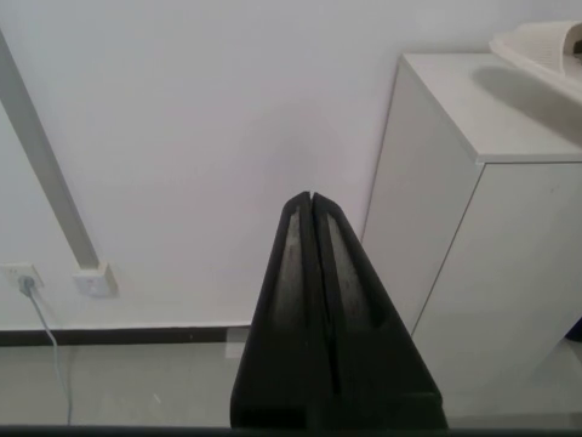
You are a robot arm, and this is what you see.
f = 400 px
Relative to the camera, pixel 399,158 is deeper than pixel 535,283 by 10.5 centimeters.
Comparing how far pixel 411,294 and pixel 546,142 are from the camera, the nearer is pixel 546,142.
Judging by eye, pixel 508,262 is 51.2 centimeters from the camera.
